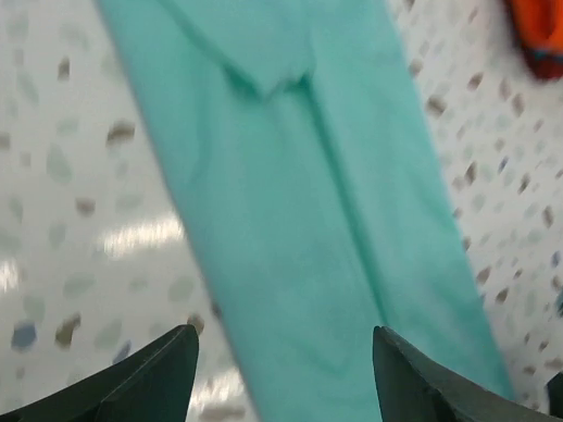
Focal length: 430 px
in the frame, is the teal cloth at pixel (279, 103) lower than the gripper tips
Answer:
No.
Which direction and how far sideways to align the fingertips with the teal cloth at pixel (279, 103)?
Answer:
Approximately 11 mm left.
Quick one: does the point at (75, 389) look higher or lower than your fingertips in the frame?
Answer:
In the frame, the point at (75, 389) appears lower than the fingertips.
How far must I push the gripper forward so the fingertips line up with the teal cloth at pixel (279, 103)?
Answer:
About 234 mm, forward only.
